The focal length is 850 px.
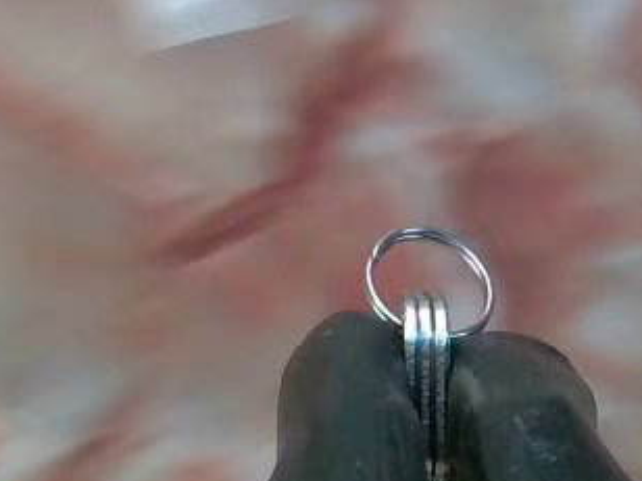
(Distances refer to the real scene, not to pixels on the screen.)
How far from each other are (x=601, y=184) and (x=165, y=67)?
4.67 inches

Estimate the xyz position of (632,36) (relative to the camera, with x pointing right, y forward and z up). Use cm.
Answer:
(7.6, 20.5, 4.9)

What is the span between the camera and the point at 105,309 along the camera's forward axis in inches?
10.30

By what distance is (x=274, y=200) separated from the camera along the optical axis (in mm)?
238

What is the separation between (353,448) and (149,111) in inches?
7.14

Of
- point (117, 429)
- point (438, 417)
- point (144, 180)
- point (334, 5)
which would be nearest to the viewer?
point (438, 417)

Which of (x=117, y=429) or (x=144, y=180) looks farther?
(x=117, y=429)

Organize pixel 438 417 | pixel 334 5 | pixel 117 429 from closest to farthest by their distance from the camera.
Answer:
pixel 438 417 → pixel 334 5 → pixel 117 429

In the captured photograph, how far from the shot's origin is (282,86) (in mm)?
225

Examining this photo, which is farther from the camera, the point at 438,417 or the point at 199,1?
the point at 199,1

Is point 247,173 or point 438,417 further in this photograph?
point 247,173

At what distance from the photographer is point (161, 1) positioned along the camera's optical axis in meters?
0.222

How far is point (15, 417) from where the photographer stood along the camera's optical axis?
0.283 meters

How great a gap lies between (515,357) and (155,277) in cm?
18.3

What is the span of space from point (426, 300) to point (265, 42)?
0.457ft

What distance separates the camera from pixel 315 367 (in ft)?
0.286

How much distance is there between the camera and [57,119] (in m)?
0.241

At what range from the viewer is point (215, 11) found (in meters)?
0.221

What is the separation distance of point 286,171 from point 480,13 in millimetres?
66

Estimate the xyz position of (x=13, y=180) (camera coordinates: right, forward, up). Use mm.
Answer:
(-89, 251, 17)

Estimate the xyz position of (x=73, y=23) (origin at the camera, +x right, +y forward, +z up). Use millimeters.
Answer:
(-64, 230, 56)

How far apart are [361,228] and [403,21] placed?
0.184ft

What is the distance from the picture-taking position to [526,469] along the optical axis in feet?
0.216
